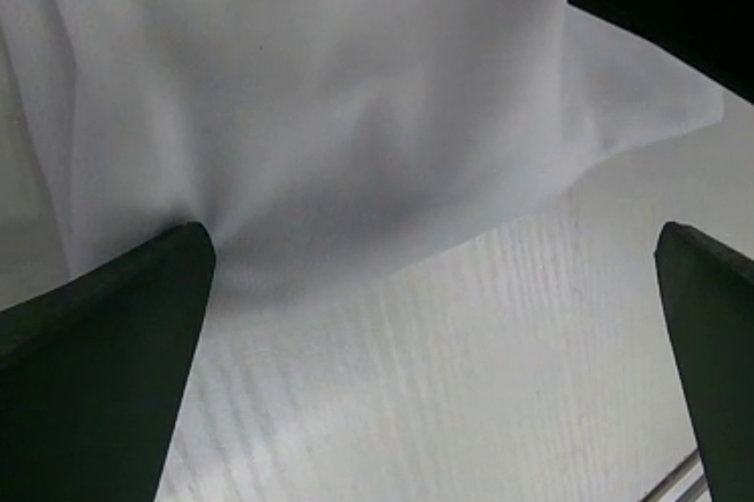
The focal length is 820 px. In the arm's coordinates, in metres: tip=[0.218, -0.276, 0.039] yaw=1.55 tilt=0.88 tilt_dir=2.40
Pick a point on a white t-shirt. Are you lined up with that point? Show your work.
White t-shirt: at (373, 121)
Going straight down, the gripper lands at: (338, 206)
Offset right in the picture: about 0.008 m
Offset up in the picture: about 0.017 m
Picture right, in the arm's axes = (cos(yaw), sin(yaw)) = (cos(1.55), sin(1.55)) = (0.021, 1.000)
Picture up, in the arm's axes = (-sin(yaw), cos(yaw)) = (-1.000, 0.021)
Move = offset right * picture right + offset up * picture up = 0.008 * (0.021, 1.000) + 0.017 * (-1.000, 0.021) = (-0.017, 0.008) m
Goal = tip + move = (0.218, -0.276) + (-0.017, 0.008) = (0.201, -0.268) m
Distance to move = sqrt((-0.017)^2 + 0.008^2) = 0.019 m
Lined up (within 0.02 m)? 0.019 < 0.02, so yes
